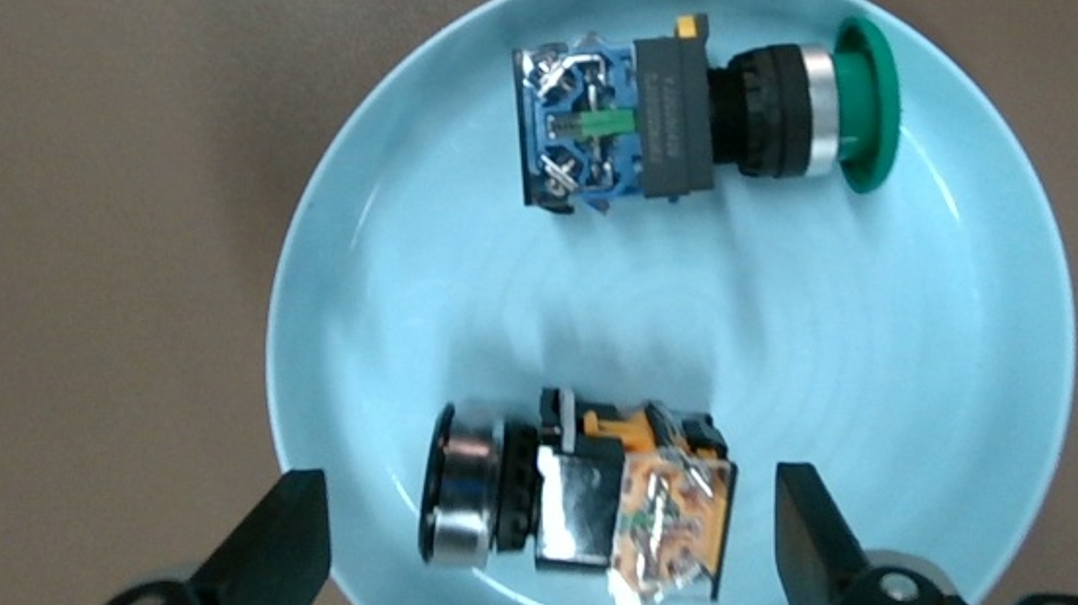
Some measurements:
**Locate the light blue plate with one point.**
column 395, row 207

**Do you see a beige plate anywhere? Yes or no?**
No.

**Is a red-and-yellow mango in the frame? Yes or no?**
No.

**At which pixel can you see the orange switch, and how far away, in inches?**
column 584, row 508, 6 in

